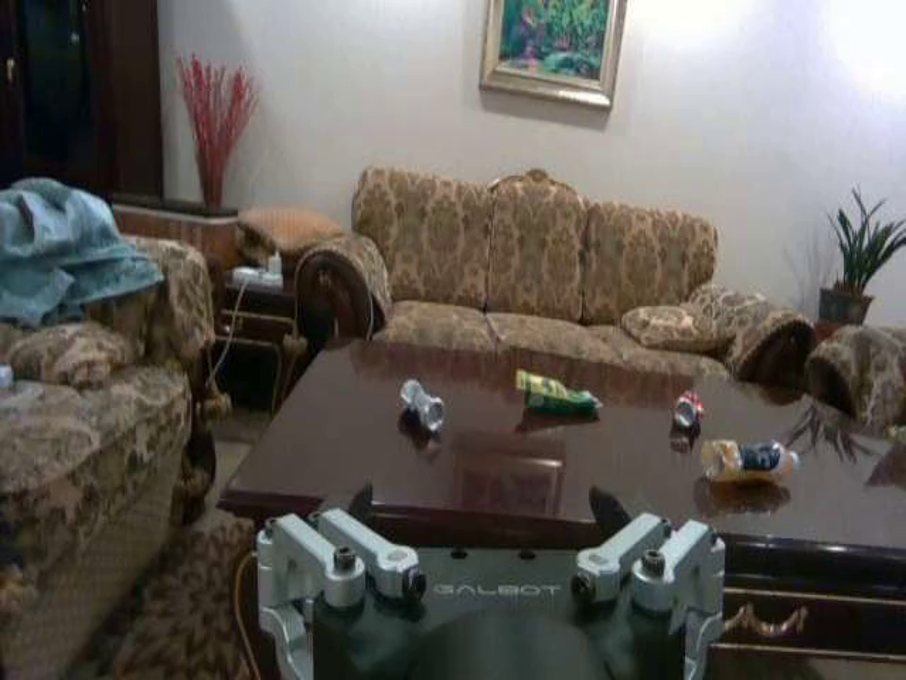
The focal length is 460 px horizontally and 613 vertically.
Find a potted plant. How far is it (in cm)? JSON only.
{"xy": [867, 244], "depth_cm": 274.0}
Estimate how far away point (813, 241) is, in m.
2.926
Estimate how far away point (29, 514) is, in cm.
80.4
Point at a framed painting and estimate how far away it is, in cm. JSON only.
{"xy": [548, 48], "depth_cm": 266.2}
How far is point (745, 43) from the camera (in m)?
2.698
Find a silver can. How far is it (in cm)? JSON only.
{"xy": [419, 403], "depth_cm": 106.1}
